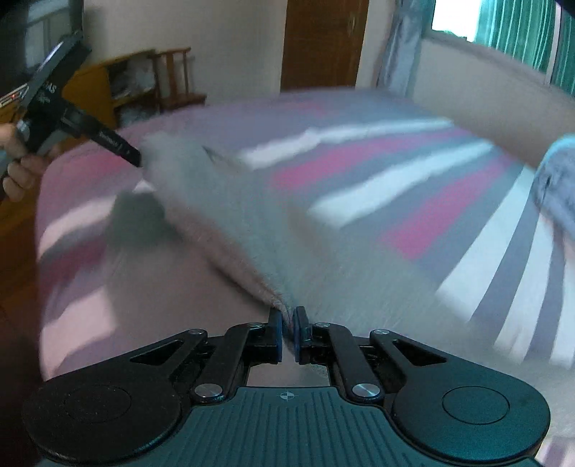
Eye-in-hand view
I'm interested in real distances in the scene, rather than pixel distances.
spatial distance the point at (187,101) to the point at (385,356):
199 cm.
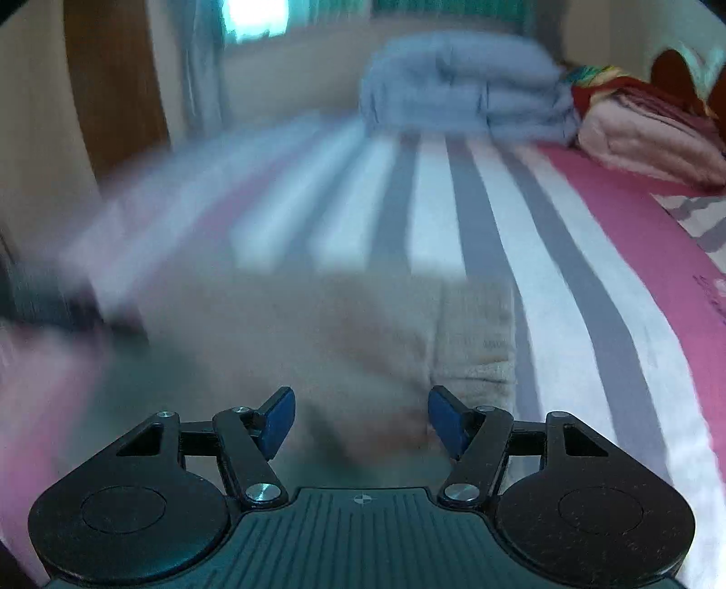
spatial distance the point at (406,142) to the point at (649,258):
55 cm.
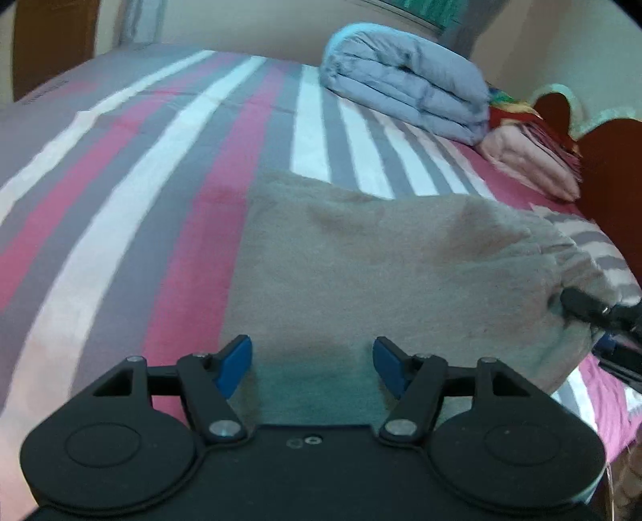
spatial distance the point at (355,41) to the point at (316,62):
77 cm.
